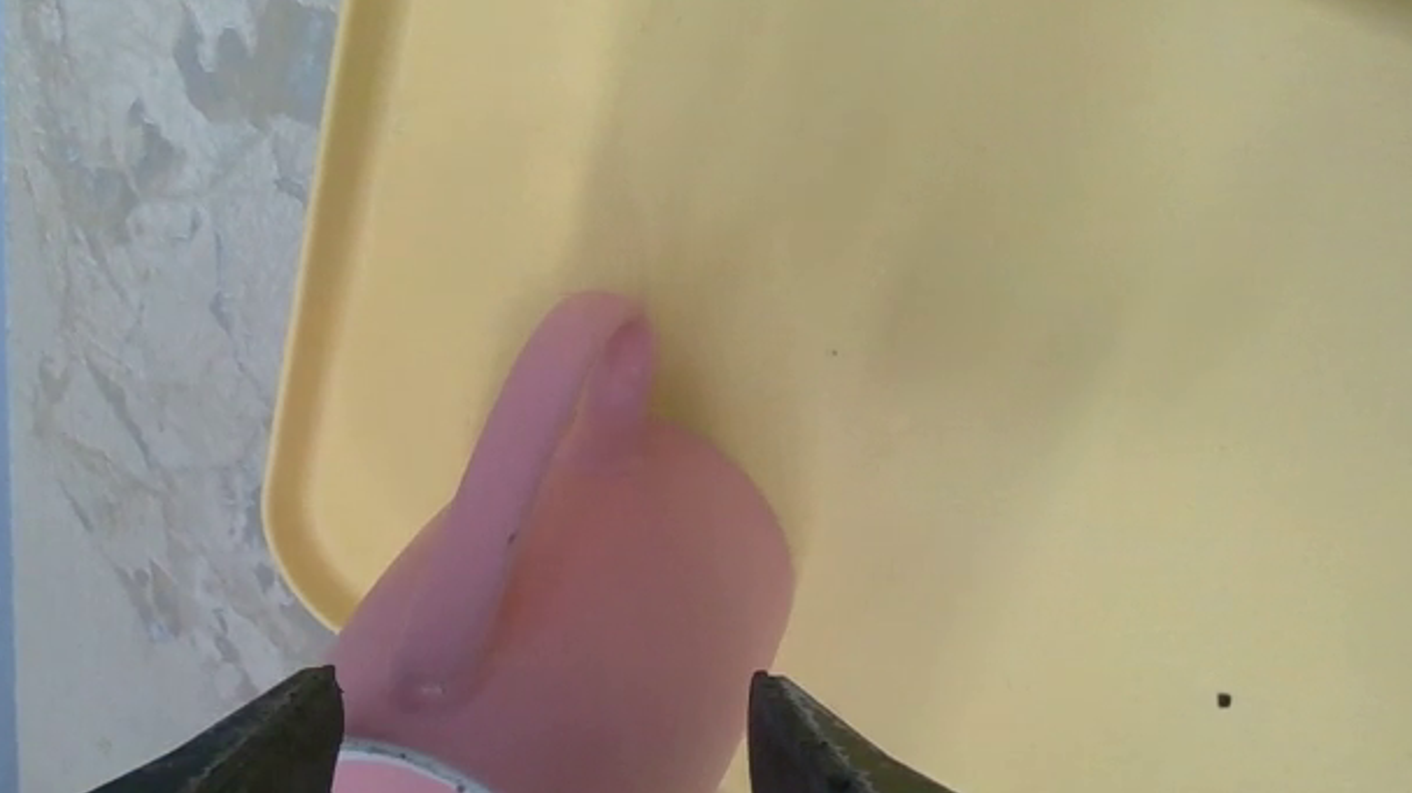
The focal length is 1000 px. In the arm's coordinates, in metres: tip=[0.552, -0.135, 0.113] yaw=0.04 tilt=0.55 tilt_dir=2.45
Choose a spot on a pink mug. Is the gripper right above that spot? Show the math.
Pink mug: at (557, 640)
Going straight down, the gripper lands at: (551, 680)
Gap right in the image ≈ -0.003 m
Gap up in the image ≈ 0.001 m
Image right, in the arm's axes = (cos(yaw), sin(yaw)) = (cos(0.04), sin(0.04)) = (0.999, 0.040)
Image up, in the arm's axes = (-sin(yaw), cos(yaw)) = (-0.040, 0.999)
Move = gap right × image right + gap up × image up = -0.003 × (0.999, 0.040) + 0.001 × (-0.040, 0.999) = (-0.003, 0.001) m
Goal = tip + move = (0.552, -0.135) + (-0.003, 0.001) = (0.549, -0.134) m
Length of the move = √((-0.003)² + 0.001²) = 0.003 m
Lined up (within 0.02 m)? 0.003 < 0.02, so yes
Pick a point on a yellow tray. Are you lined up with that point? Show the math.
Yellow tray: at (1085, 238)
Going straight down, the gripper lands at: (551, 680)
Gap right in the image ≈ 0.061 m
Gap up in the image ≈ 0.055 m
Image right, in the arm's axes = (cos(yaw), sin(yaw)) = (cos(0.04), sin(0.04)) = (0.999, 0.040)
Image up, in the arm's axes = (-sin(yaw), cos(yaw)) = (-0.040, 0.999)
Move = gap right × image right + gap up × image up = 0.061 × (0.999, 0.040) + 0.055 × (-0.040, 0.999) = (0.059, 0.057) m
Goal = tip + move = (0.552, -0.135) + (0.059, 0.057) = (0.611, -0.078) m
Length of the move = √(0.059² + 0.057²) = 0.082 m
Lined up (within 0.02 m)? 0.082 ≥ 0.02, so no
